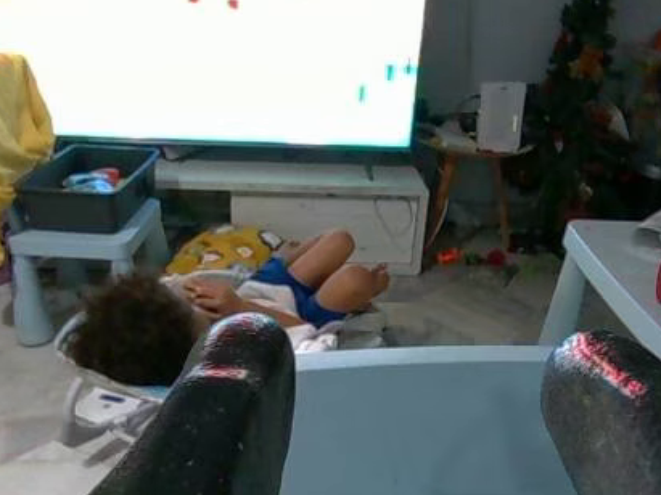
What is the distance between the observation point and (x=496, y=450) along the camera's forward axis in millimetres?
492

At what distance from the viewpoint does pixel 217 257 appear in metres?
1.66

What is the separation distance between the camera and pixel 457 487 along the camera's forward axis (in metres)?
0.49

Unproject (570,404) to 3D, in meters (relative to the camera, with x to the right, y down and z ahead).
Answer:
(0.034, 0.022, 0.091)

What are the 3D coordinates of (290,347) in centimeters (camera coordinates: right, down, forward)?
(-0.6, 1.6, 10.7)

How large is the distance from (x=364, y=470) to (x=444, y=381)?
0.09 meters

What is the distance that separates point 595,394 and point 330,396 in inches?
15.33

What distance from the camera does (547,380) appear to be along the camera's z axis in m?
0.10

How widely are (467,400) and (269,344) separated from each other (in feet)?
1.37

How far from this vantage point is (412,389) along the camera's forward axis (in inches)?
18.53

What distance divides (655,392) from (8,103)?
1664 millimetres

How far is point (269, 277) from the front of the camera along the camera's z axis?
1.31m

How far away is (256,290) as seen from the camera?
4.144 ft

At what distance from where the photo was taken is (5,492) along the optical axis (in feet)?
3.77

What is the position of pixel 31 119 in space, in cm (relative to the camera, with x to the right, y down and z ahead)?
(-68.7, -29.3, 158.4)

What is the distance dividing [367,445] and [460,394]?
7.9 centimetres

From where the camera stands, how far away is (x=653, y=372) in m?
0.08
